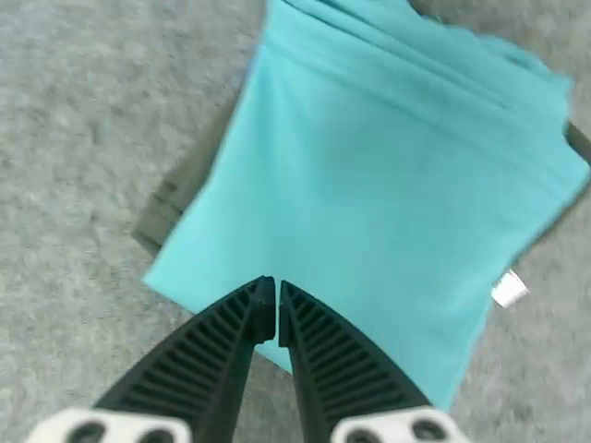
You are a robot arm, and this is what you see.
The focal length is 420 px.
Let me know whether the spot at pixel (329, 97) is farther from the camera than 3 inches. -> Yep.
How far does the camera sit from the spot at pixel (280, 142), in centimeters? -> 20.0 centimeters.
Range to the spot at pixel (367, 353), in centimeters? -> 9.6 centimeters.
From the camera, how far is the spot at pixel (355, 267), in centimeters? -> 19.2 centimeters.
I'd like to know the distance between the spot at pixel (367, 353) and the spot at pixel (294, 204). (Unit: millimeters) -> 110 millimeters.
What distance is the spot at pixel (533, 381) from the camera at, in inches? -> 11.0 inches.
